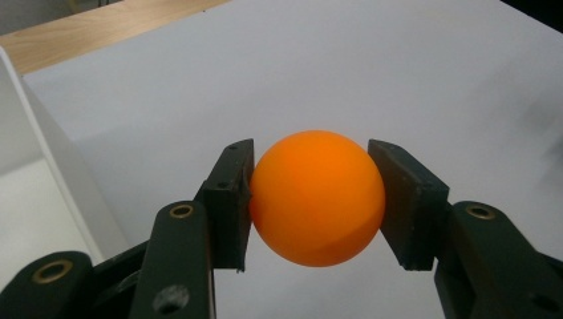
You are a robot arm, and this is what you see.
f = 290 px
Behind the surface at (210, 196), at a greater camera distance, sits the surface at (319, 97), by twenty-three centimetres.
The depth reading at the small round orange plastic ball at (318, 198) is eight centimetres.
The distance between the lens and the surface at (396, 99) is thirty-one centimetres.
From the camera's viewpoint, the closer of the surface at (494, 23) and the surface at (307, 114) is the surface at (307, 114).
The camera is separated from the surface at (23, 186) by twenty-two centimetres.
